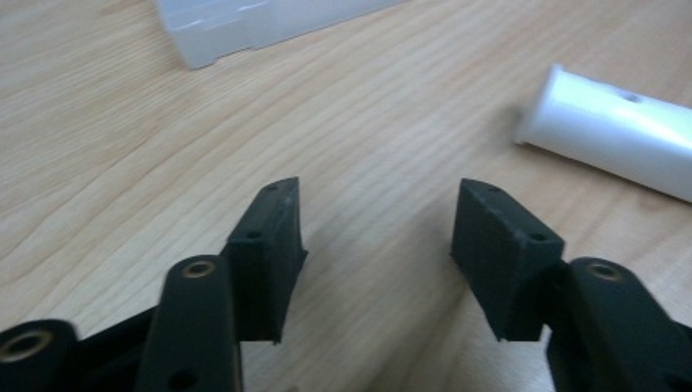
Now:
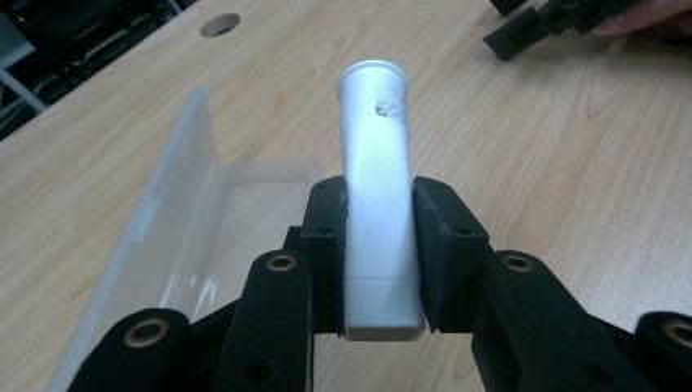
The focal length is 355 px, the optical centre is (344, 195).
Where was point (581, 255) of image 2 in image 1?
out of view
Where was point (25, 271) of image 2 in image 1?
out of view
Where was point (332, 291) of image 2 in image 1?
on the gripper
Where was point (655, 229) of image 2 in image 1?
out of view
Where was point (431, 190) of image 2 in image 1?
on the gripper
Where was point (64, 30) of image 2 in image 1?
out of view
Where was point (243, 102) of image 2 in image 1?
out of view
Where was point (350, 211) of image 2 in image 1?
moved
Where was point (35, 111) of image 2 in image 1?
out of view
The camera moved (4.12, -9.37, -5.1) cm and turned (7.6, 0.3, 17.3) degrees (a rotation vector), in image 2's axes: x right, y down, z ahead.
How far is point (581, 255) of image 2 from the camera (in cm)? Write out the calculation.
Same point in image 1: out of view, so can't triangulate
Depth by eye ≈ 18.2 cm
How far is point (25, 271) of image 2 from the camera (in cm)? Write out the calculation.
Same point in image 1: out of view, so can't triangulate
Depth by eye ≈ 25.2 cm
